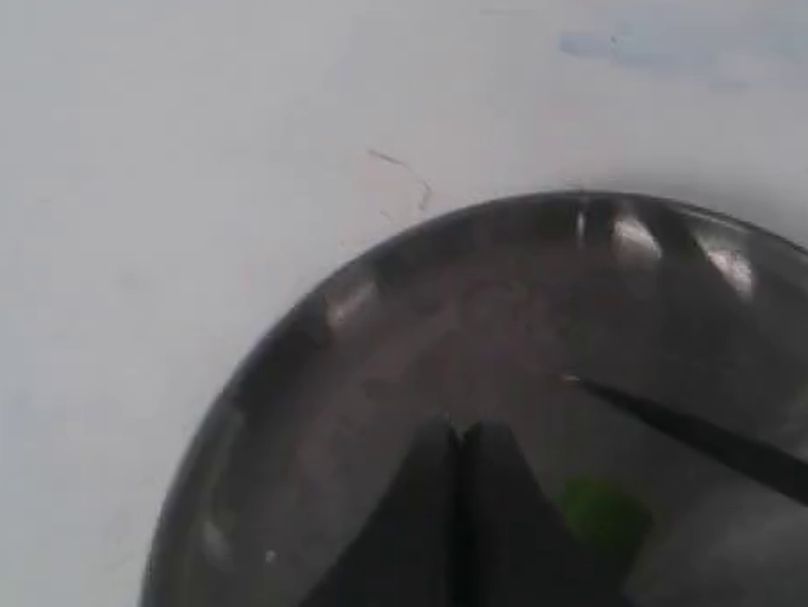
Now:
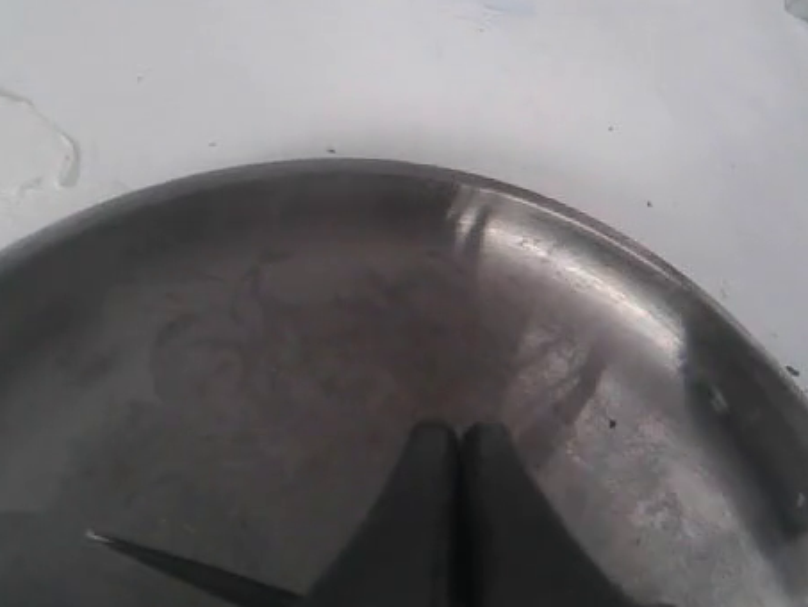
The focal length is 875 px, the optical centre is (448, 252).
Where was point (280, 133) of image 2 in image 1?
[544, 175]
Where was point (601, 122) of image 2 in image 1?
[796, 164]
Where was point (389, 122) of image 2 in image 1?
[619, 167]
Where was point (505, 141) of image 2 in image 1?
[709, 179]
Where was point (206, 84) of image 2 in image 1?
[499, 147]
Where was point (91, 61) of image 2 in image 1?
[435, 136]
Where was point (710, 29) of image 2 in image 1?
out of view
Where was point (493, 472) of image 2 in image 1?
on the gripper
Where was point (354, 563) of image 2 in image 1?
on the gripper
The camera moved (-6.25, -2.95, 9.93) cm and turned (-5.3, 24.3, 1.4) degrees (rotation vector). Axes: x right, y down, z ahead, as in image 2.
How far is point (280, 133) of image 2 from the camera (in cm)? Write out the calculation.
In image 1: (544, 175)
Lens distortion: small
With the camera's turn undone = (544, 175) rotated by (5.3, -24.3, -1.4) degrees = (158, 88)
Disparity in x = 158 − 280 = -122 px
Pixels from centre = 158 − 448 = -290 px
Depth = (focal length × move right − pixels from centre × move ahead) / disparity = (875 × (-6.25) − (-290) × 9.93) / (-122) = (-5468.75 − (-2879.7)) / (-122) = -2589.05 / (-122) = 21.2 cm
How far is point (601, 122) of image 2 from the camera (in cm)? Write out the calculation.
In image 1: (796, 164)
Lens distortion: small
With the camera's turn undone = (796, 164) rotated by (5.3, -24.3, -1.4) degrees = (407, 86)
Disparity in x = 407 − 601 = -194 px
Pixels from centre = 407 − 448 = -41 px
Depth = (focal length × move right − pixels from centre × move ahead) / disparity = (875 × (-6.25) − (-41) × 9.93) / (-194) = (-5468.75 − (-407.13)) / (-194) = -5061.62 / (-194) = 26.1 cm
